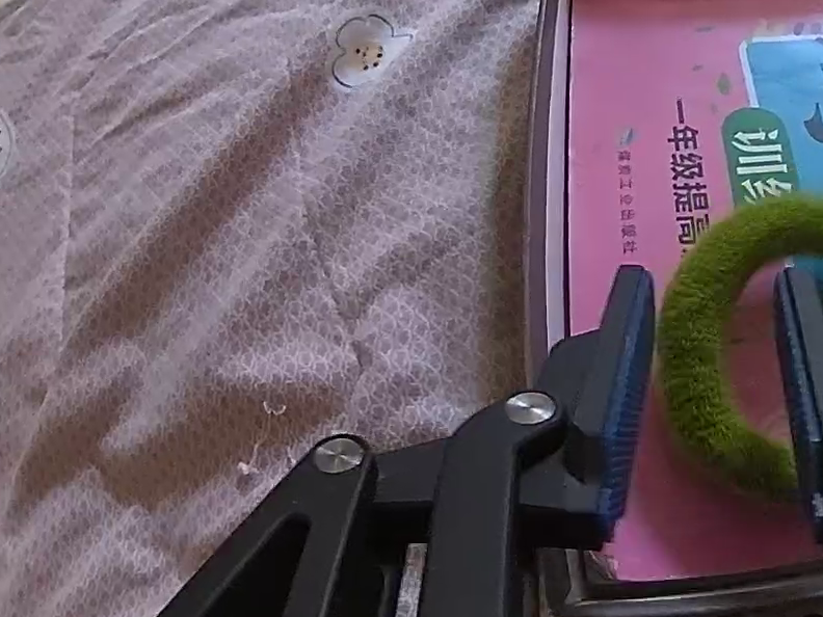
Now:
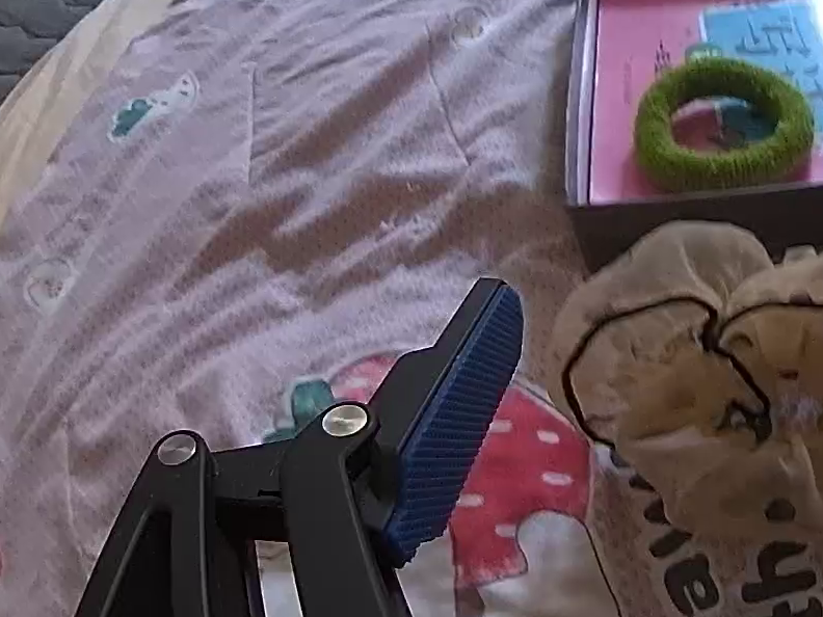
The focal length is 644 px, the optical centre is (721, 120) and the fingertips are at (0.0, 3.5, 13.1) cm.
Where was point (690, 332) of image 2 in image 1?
out of view
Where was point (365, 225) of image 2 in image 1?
[218, 458]
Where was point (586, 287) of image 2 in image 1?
out of view
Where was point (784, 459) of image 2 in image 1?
out of view
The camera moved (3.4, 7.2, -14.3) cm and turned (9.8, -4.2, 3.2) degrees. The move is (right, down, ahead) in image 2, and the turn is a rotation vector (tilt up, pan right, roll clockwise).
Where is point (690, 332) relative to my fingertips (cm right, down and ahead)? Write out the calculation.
In image 1: out of view, so can't triangulate
Estimated depth ≈ 16.0 cm
Right of the camera ≈ -0.8 cm
Down from the camera ≈ 5.5 cm
Offset = (right, down, depth) - fingertips = (-0.8, 5.5, 16.0) - (0.0, 3.5, 13.1) = (-0.8, 2.0, 2.9) cm
Between the fingers? no
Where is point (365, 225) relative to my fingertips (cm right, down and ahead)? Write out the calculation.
In image 1: (218, 458)
Lens distortion: too large to triangulate
Estimated depth ≈ 24.8 cm
Right of the camera ≈ -15.6 cm
Down from the camera ≈ 4.6 cm
Offset = (right, down, depth) - fingertips = (-15.6, 4.6, 24.8) - (0.0, 3.5, 13.1) = (-15.6, 1.1, 11.7) cm
Between the fingers? no
